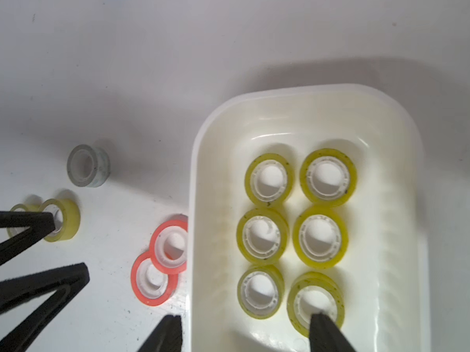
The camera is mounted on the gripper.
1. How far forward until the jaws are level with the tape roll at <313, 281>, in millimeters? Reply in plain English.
The approach depth from the fingertips to the tape roll at <313, 281> is about 104 millimeters.
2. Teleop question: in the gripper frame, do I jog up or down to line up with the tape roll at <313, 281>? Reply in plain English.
In the gripper's frame, the vertical direction toward the tape roll at <313, 281> is down.
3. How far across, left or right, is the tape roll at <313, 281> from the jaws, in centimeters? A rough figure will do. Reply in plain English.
The lateral shift required before the jaws line up with the tape roll at <313, 281> is 6 centimeters right.
